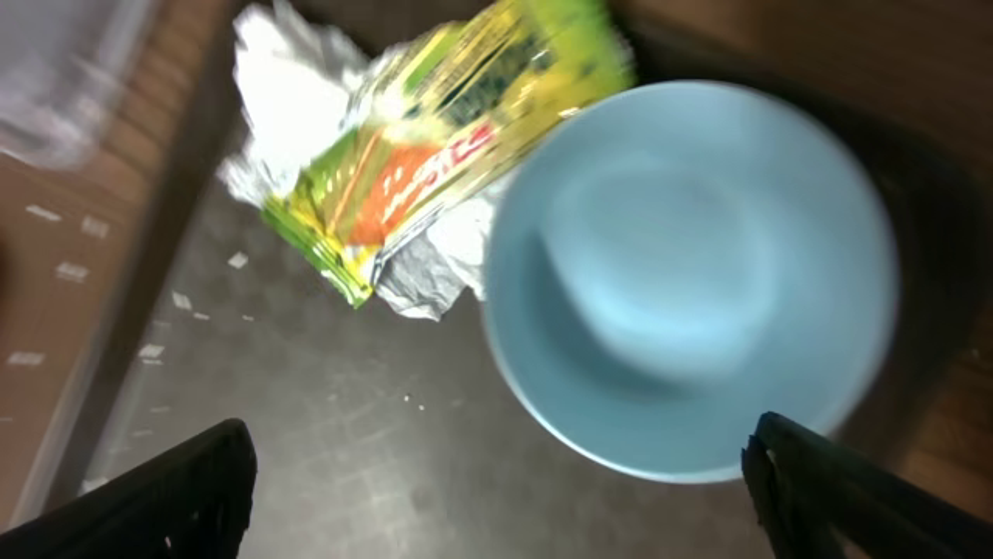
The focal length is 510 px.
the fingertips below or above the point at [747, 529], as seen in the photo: above
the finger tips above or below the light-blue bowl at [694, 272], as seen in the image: below
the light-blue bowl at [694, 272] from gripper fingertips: 0.133m
